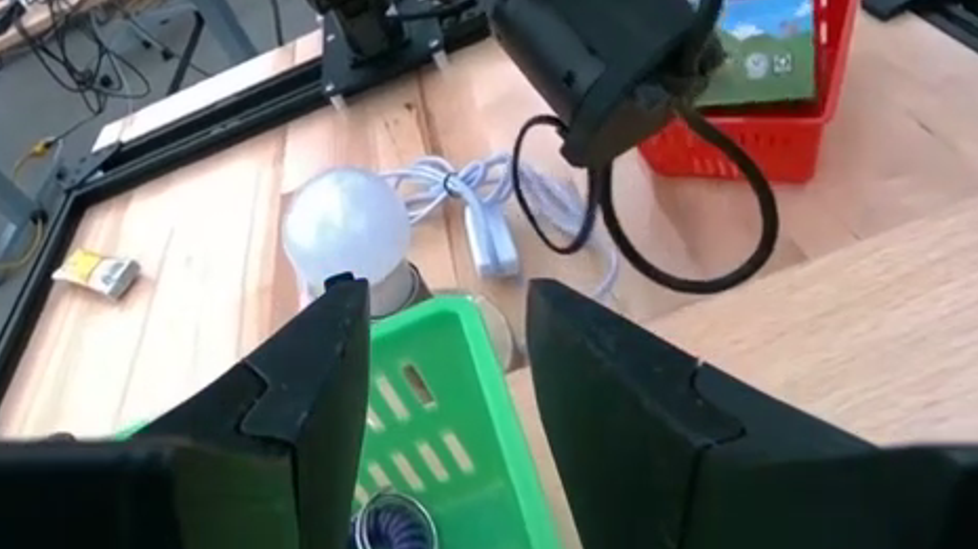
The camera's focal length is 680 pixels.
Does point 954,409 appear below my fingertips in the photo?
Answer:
yep
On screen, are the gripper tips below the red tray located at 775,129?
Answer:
yep
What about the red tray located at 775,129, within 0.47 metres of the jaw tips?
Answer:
yep
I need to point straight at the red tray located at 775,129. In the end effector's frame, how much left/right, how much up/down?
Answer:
0.191 metres right, then 0.033 metres down
